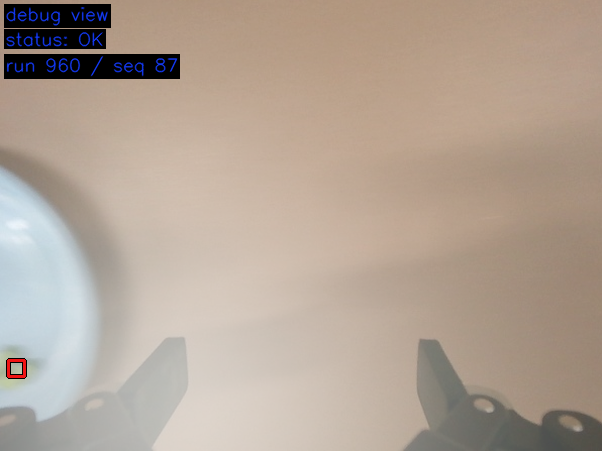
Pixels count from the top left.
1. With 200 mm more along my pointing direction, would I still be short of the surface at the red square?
No.
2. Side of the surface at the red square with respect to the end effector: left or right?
Left.
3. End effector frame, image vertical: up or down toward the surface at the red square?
Down.
